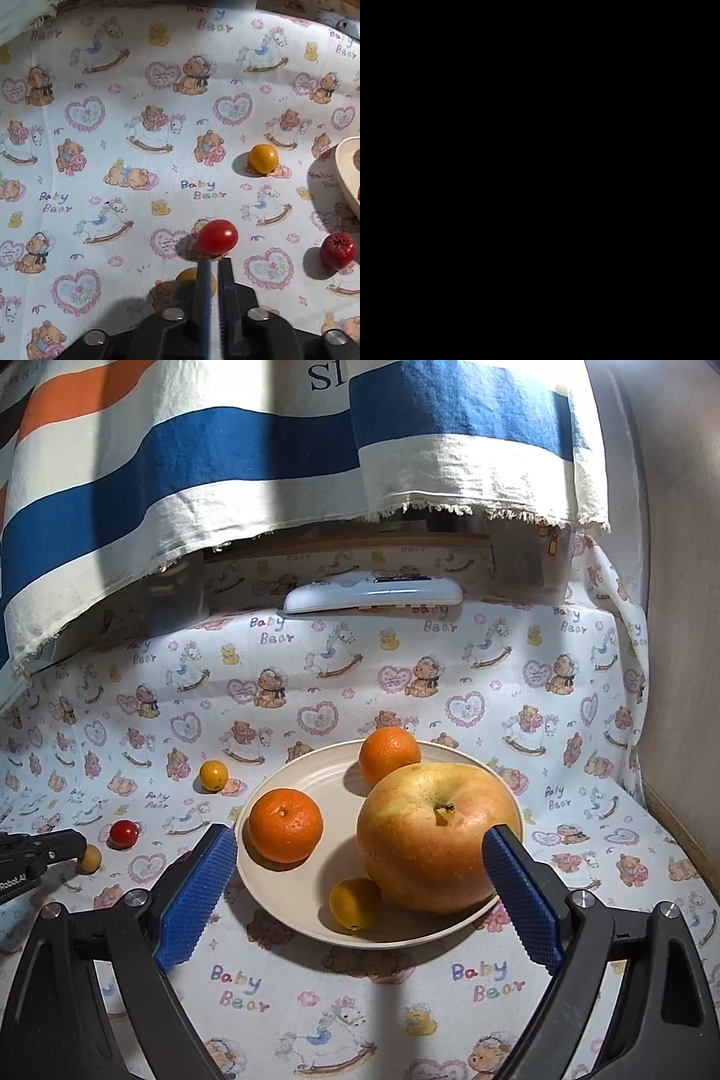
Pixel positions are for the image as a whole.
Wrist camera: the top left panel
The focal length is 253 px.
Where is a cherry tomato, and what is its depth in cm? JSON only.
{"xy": [218, 237], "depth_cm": 16.2}
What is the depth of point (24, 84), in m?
0.152
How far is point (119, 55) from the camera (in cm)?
16.1
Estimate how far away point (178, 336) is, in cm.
7.2
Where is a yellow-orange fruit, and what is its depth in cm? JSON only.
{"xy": [264, 158], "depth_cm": 22.6}
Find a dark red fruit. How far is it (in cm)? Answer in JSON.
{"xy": [338, 250], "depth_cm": 15.7}
